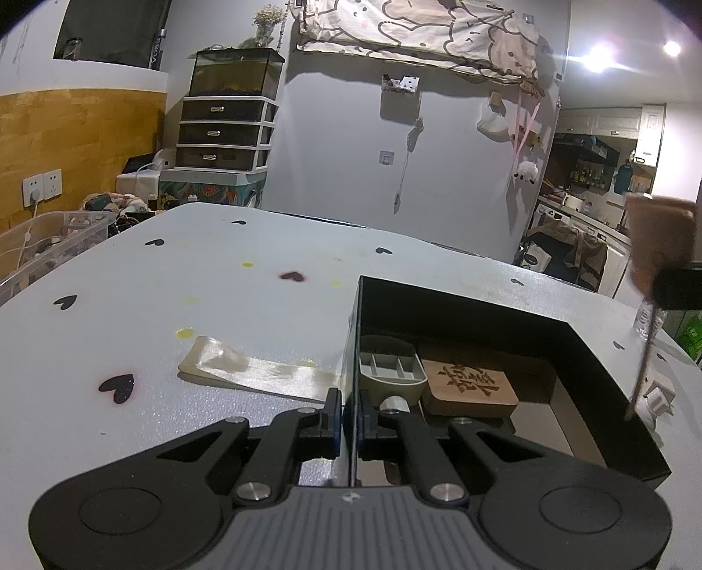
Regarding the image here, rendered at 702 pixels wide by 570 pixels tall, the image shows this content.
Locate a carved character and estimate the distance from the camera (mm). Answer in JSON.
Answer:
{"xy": [472, 386], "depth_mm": 227}

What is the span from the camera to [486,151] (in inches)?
43.66

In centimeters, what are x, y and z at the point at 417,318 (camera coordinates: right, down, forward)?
(5.3, -0.2, 25.6)

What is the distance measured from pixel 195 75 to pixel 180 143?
0.28m

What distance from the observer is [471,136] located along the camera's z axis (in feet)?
3.57

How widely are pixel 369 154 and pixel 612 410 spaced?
1.23 m

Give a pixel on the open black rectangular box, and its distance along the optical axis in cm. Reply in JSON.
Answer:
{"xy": [584, 347], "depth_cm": 22.3}

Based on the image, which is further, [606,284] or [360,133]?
[606,284]

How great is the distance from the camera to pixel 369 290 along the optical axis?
0.24 m

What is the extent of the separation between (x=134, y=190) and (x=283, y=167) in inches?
23.73

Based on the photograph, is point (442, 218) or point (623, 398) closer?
point (623, 398)

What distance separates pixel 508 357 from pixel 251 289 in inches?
10.36

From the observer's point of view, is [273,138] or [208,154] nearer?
[208,154]

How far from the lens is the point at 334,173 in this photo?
1220mm

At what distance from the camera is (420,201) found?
1246mm

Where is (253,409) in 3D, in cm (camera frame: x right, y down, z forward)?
(-6.3, 5.8, 20.1)

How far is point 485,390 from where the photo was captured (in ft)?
0.74

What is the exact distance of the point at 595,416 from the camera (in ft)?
0.65

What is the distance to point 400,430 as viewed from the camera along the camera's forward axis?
0.319 feet
